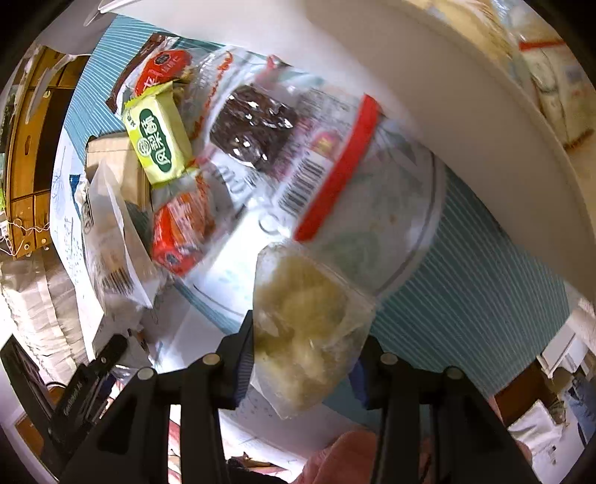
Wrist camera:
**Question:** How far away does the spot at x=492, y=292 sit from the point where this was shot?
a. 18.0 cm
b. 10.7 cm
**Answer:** b.

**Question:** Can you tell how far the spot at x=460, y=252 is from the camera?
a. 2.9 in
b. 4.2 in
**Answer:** b.

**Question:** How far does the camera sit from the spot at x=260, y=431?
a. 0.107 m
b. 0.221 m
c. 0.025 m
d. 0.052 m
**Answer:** b.

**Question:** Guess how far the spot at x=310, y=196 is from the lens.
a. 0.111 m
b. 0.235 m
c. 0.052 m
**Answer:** a.

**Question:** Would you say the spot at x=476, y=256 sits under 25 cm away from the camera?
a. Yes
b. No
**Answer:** a.

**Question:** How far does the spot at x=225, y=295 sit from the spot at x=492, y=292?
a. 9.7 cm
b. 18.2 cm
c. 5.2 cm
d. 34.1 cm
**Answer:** b.

